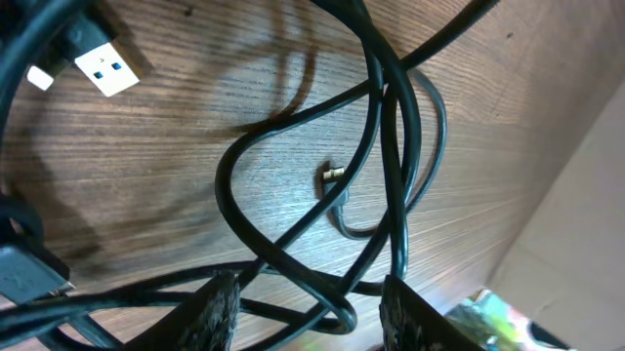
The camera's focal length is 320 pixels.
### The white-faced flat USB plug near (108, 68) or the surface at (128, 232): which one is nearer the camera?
the white-faced flat USB plug near (108, 68)

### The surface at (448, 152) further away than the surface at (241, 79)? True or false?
true

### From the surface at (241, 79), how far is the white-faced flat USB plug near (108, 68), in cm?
4.6 cm

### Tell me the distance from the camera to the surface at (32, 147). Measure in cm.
9.6 cm

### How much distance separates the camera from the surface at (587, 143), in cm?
57.8 cm

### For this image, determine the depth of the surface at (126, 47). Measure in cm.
9.8 cm

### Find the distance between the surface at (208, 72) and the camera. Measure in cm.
11.7 cm

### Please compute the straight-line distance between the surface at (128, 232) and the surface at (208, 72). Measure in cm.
7.3 cm

